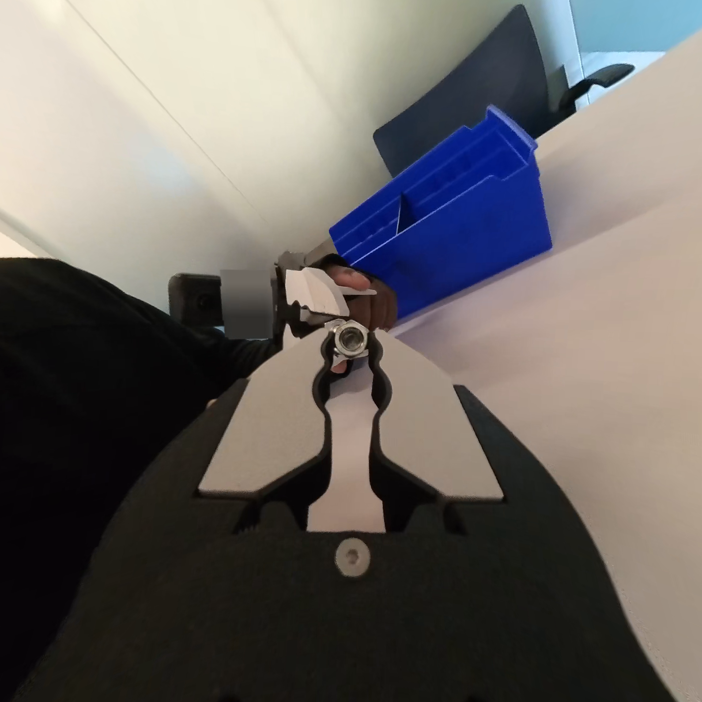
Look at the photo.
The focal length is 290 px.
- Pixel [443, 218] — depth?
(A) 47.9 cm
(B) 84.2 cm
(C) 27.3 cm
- (C) 27.3 cm
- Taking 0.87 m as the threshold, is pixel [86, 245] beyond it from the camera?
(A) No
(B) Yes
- (B) Yes
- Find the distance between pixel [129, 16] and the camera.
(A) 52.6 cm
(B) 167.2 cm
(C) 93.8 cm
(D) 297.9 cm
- (C) 93.8 cm
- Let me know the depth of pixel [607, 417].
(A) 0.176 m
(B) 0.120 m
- (A) 0.176 m
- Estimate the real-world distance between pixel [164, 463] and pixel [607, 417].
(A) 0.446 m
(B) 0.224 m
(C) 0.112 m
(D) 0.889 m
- (B) 0.224 m
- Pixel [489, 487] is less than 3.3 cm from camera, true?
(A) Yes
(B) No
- (B) No
